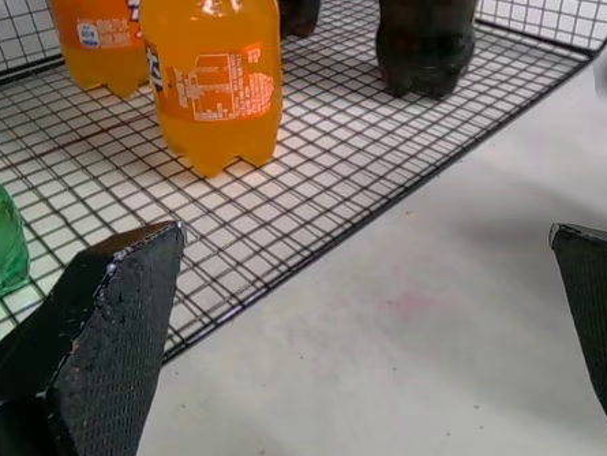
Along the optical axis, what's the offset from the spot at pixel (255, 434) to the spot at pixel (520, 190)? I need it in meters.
0.087 m.
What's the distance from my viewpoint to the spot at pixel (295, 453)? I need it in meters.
0.159 m.
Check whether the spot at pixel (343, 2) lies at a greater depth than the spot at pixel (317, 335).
Yes.
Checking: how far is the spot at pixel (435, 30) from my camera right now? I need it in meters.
0.290 m.
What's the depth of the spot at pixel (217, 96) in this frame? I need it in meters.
0.231 m.
